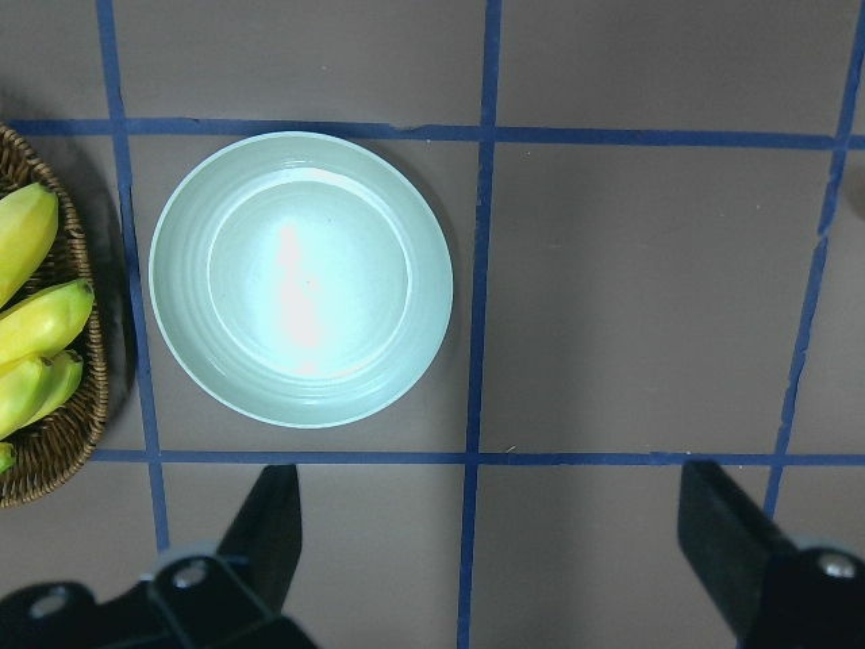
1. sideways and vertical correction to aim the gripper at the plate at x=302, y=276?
113 millimetres to the left, 13 millimetres up
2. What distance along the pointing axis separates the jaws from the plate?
275 millimetres
